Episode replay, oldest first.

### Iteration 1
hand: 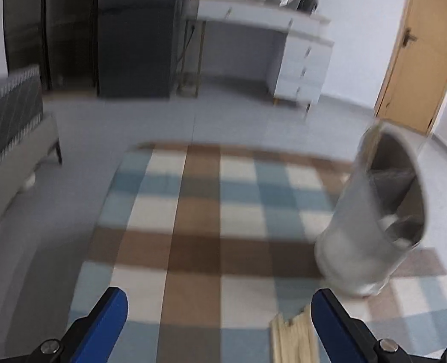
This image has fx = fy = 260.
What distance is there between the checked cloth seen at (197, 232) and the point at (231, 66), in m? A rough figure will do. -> 2.0 m
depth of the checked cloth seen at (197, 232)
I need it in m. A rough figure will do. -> 0.3 m

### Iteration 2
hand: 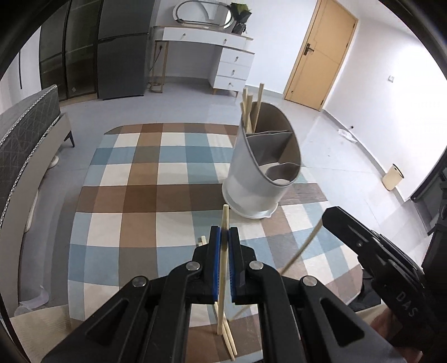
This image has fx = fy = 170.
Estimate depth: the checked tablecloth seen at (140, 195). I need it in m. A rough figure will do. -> 0.3 m
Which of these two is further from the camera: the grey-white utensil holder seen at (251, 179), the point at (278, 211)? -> the point at (278, 211)
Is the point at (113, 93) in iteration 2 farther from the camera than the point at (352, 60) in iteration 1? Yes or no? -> no
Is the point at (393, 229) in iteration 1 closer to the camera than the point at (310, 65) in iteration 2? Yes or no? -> yes
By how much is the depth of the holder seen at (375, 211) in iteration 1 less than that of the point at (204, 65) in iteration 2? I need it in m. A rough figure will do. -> 1.4 m
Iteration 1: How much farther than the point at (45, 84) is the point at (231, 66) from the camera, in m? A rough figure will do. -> 0.5 m
